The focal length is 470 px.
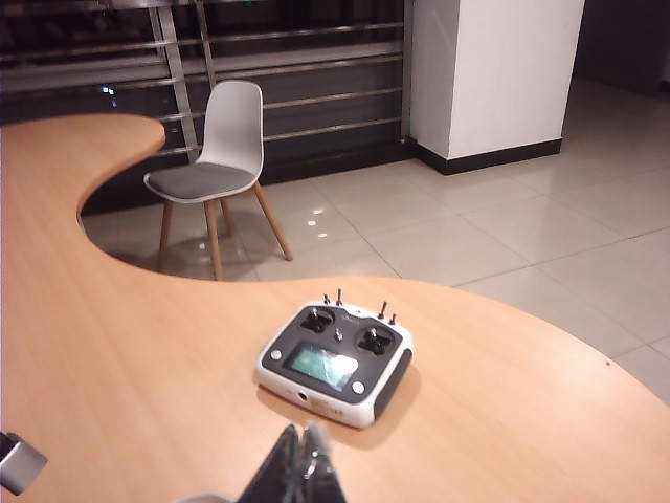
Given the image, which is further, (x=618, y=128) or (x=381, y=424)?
(x=618, y=128)

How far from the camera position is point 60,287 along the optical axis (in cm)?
83.8

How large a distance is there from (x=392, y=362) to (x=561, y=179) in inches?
117.58

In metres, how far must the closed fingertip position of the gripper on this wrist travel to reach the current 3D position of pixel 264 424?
0.501

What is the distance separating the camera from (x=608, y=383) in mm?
598

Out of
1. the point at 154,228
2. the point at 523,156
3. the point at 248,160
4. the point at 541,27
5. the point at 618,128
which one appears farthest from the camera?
the point at 618,128

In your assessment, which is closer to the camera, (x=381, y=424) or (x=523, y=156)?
(x=381, y=424)

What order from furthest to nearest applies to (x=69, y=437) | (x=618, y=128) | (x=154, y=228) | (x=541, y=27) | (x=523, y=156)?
(x=618, y=128) > (x=523, y=156) > (x=541, y=27) > (x=154, y=228) > (x=69, y=437)

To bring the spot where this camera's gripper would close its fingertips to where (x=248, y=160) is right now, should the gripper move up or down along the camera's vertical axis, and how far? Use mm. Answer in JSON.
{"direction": "up", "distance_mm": 440}

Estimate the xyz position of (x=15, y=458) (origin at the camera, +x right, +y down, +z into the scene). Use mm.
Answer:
(-189, 121, 275)

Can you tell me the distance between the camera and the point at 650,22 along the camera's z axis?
14.504 feet

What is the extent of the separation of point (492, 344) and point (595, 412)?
0.149 meters

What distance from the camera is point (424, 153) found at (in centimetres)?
347.2

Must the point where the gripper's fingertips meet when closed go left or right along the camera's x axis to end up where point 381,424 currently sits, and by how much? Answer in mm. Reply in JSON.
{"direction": "right", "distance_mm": 56}

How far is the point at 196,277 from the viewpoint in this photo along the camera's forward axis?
2.198 meters

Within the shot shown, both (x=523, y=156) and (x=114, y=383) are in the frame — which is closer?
(x=114, y=383)

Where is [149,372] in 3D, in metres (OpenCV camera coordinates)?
(-0.259, 0.165, 0.645)

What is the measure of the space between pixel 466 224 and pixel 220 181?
1.365 m

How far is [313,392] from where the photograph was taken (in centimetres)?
54.9

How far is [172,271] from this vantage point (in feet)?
7.354

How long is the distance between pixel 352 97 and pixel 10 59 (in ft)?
6.685

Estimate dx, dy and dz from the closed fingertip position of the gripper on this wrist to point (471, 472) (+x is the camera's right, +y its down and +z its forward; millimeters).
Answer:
(145, 194, 402)

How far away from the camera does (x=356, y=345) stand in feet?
1.952

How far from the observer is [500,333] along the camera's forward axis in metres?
0.687

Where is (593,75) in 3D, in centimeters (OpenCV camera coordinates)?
(267.9, -184.9, 508.8)

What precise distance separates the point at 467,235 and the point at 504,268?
14.17 inches

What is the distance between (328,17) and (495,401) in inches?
119.69
